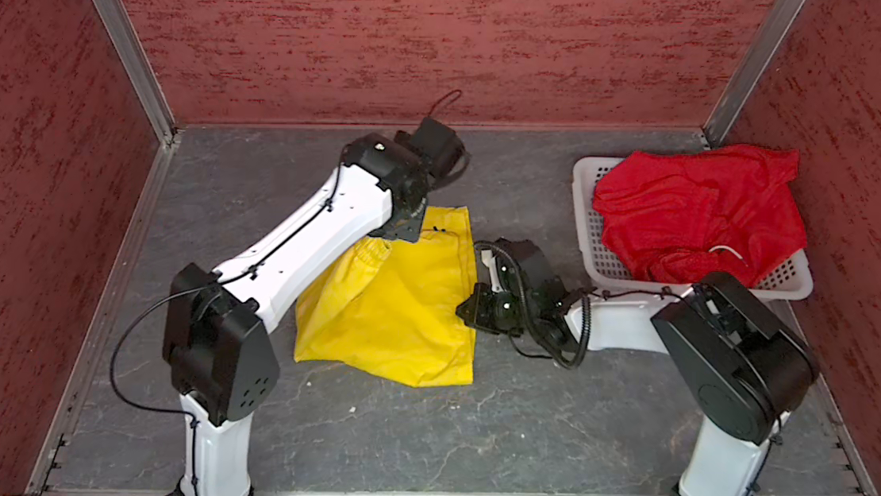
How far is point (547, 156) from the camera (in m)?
1.202
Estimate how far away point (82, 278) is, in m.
0.972
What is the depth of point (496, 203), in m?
1.134
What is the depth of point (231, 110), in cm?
124.2
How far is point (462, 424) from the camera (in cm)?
85.1
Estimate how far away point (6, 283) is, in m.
0.783
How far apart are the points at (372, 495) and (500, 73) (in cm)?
78.1
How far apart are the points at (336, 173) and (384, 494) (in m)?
0.492
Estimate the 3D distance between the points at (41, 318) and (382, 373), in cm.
52.1
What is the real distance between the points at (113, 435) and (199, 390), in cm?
44.8
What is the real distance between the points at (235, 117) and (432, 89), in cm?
43.8
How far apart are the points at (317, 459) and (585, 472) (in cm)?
38.0
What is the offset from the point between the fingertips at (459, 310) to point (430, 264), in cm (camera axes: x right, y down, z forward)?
-4.7, -7.1, 4.4
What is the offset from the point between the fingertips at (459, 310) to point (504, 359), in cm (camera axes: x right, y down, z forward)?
6.9, 6.8, -4.7
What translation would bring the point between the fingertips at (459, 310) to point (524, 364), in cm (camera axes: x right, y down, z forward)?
10.0, 7.5, -5.0
